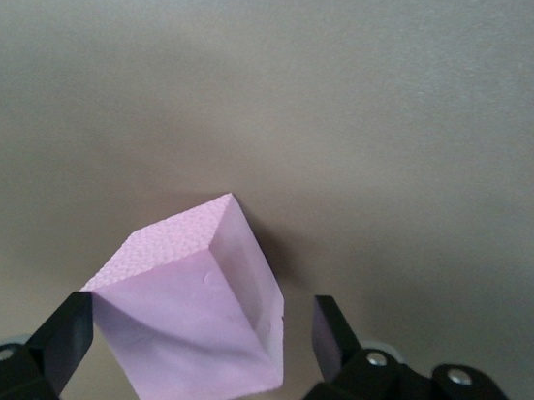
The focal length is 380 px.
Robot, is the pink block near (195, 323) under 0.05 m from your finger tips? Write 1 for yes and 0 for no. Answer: 1
